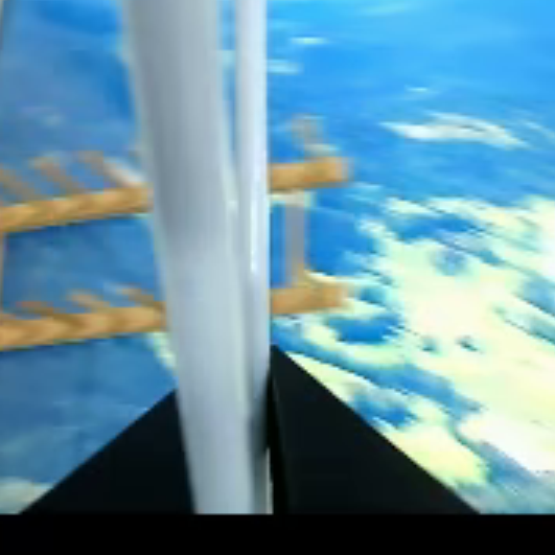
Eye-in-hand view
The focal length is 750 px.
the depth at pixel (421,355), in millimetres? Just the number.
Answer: 506
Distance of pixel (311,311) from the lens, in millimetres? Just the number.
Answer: 533
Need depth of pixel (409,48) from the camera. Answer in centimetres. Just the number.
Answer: 57.4
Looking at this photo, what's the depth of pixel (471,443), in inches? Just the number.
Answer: 19.0
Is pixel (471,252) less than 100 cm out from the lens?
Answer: Yep.
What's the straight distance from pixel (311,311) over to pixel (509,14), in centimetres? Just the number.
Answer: 26.4
